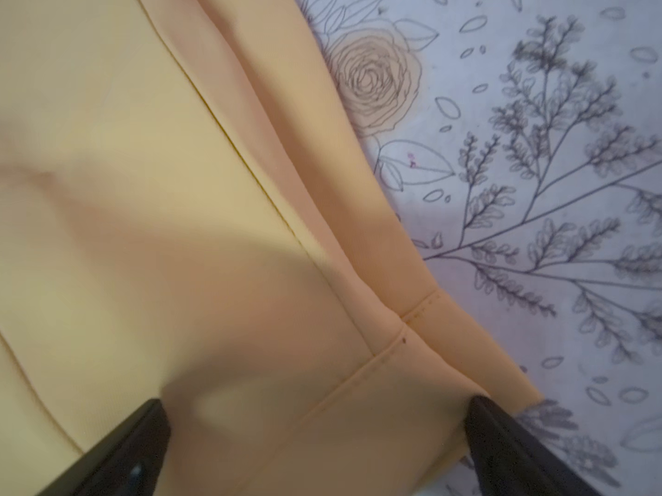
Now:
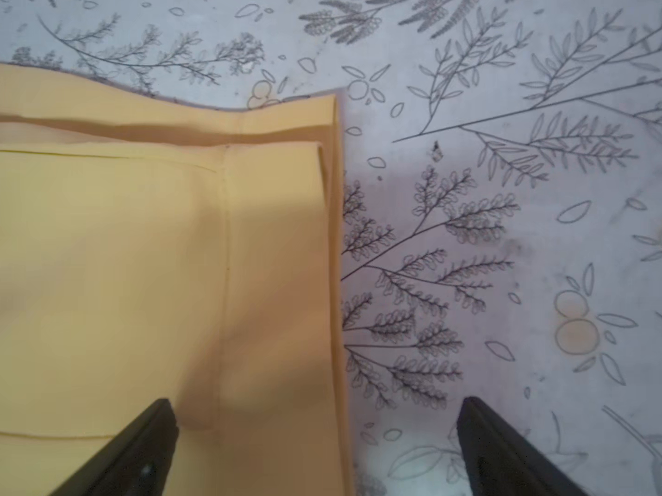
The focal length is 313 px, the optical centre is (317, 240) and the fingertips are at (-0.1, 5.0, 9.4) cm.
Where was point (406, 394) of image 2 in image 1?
[658, 348]
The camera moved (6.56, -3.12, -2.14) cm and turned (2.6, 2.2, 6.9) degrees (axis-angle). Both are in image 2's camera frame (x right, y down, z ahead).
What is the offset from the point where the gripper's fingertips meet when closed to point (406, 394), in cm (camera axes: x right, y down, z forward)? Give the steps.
In image 1: (658, 348)
Lens distortion: small
With the camera's turn undone = (658, 348) rotated by (-2.6, -2.2, -6.9) degrees = (648, 319)
Disparity in x = 648 - 406 = 242 px
Pixels from centre = 648 - 317 = 331 px
Depth = (focal length * move right - pixels from centre * move ahead) / disparity = (313 * 6.56 - 331 * (-2.14)) / 242 = (2053.28 - (-708.34)) / 242 = 2761.62 / 242 = 11.4 cm
Right of the camera: about 3.2 cm
Down from the camera: about 5.3 cm
From the fingertips = (right, down, depth) - fingertips = (3.2, 5.3, 11.4) - (-0.1, 5.0, 9.4) = (3.3, 0.3, 2.0) cm
Would the fingertips close on that exact spot? no
